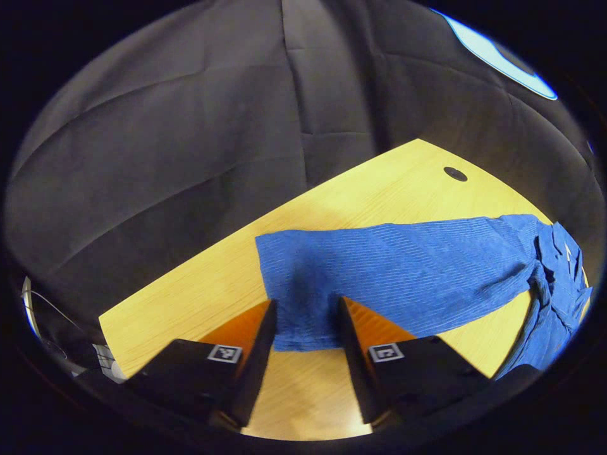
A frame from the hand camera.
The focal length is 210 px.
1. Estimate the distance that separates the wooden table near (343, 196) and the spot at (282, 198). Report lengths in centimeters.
About 44.1 centimeters.
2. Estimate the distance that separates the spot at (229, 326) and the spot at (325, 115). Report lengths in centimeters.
About 64.2 centimeters.
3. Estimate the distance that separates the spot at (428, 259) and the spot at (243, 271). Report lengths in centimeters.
About 20.0 centimeters.
